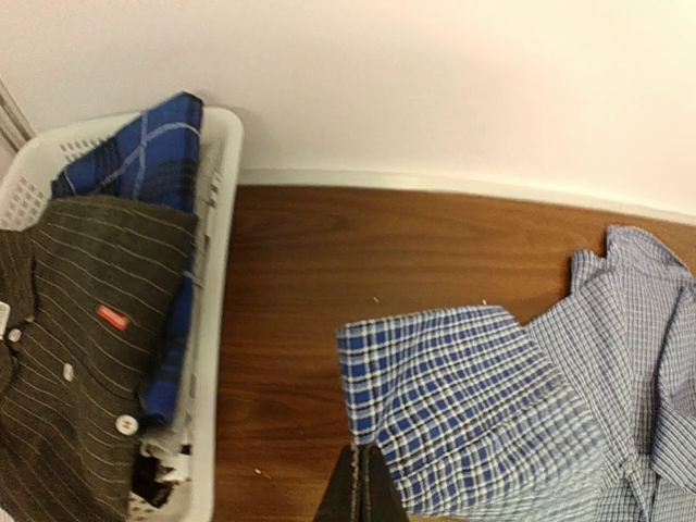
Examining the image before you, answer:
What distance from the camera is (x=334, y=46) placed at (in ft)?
0.903

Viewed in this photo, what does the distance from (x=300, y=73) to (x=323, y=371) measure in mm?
270

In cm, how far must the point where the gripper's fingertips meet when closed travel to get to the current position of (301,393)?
22.0

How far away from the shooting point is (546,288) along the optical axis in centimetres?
36.6

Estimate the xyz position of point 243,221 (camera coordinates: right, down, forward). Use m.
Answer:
(-0.119, -0.053, 0.369)

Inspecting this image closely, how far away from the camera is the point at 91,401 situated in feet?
0.528

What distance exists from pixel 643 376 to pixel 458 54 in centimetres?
40.8

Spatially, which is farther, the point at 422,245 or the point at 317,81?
the point at 422,245

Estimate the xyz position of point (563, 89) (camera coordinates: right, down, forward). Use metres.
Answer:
(0.215, -0.189, 0.306)

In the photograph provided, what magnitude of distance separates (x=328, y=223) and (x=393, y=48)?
7.30 inches

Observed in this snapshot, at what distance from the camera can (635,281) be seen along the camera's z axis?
1.252 ft

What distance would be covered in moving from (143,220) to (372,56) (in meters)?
0.233

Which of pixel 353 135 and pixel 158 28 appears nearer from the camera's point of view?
pixel 158 28

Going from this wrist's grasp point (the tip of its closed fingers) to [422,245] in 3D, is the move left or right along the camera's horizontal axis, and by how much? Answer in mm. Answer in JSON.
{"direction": "right", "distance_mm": 67}

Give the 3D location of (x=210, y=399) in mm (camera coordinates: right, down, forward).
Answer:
(-87, 76, 196)

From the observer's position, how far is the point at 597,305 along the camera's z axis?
0.342 meters

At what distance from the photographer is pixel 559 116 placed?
339 mm

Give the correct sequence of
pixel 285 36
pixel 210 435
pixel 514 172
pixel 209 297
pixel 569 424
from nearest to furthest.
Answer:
pixel 569 424, pixel 210 435, pixel 209 297, pixel 285 36, pixel 514 172

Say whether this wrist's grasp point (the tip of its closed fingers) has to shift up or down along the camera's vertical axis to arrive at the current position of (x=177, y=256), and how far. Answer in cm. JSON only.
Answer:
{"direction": "up", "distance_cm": 6.2}

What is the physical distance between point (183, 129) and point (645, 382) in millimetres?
541

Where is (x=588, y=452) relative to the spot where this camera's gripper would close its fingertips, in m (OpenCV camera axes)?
(0.096, 0.023, 0.026)

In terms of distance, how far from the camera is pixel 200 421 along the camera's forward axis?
188 mm

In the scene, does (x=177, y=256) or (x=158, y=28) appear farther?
(x=158, y=28)

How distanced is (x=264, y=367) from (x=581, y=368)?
1.006 ft

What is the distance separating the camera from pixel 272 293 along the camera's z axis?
1.112ft

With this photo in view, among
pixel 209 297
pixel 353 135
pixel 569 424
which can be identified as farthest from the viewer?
pixel 353 135

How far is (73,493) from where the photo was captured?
15.4 centimetres
